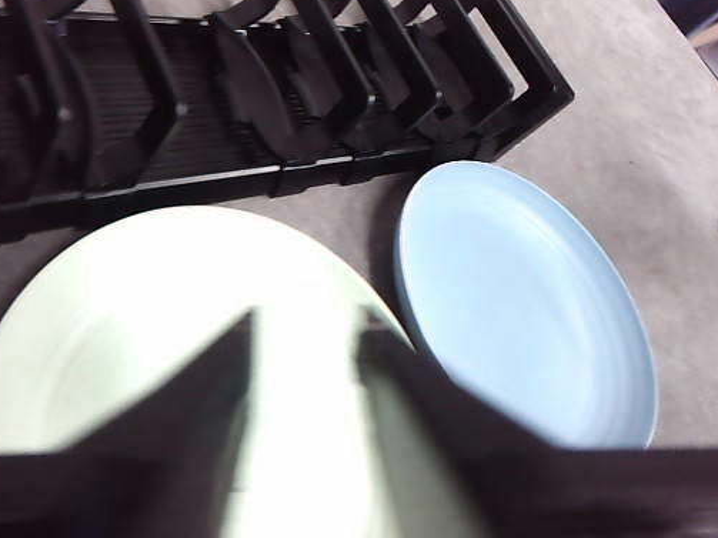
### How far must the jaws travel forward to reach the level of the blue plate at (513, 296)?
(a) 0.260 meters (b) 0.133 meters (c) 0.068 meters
a

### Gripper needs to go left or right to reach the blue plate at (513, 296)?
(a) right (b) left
a

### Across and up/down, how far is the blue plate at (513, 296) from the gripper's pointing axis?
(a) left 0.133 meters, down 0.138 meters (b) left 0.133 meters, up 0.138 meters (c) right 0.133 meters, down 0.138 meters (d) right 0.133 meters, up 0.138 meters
c

